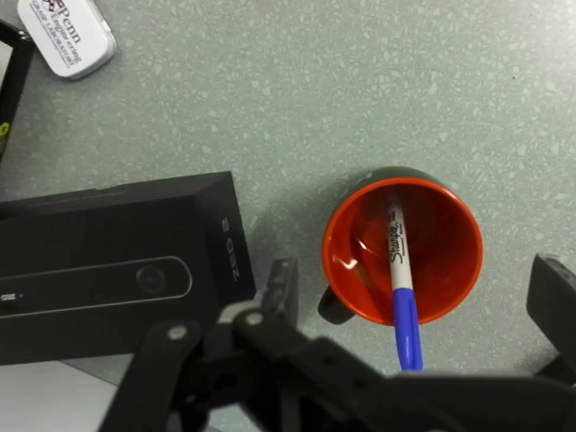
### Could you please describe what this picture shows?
A robot gripper is over a speckled grey surface holding a dark mug with an orange-red inside and a blue-capped Sharpie in it, a black ZED 2 box, and a small white tin.

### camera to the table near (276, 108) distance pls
Estimated at 31.7 cm.

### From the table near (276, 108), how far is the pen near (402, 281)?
Close to 15.1 cm.

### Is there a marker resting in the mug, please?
Yes, there is.

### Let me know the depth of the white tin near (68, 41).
Roughly 31.6 cm.

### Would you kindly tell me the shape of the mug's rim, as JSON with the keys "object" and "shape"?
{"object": "mug rim", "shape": "round"}

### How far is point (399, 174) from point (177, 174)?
Somewhere around 17.7 cm.

